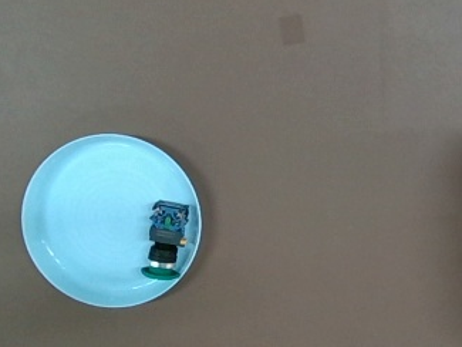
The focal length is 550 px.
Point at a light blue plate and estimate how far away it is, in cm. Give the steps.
Position in the image: (91, 196)
Edge pixels: (22, 220), (201, 220)
Span in the image = 201 − 22 = 179 px
True span ≈ 18.5 cm
Depth = focal length × true span / span in the image = 550 × 18.5 / 179 = 56.8 cm
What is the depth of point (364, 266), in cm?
61.0
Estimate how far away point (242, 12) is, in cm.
57.3
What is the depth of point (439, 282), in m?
0.616
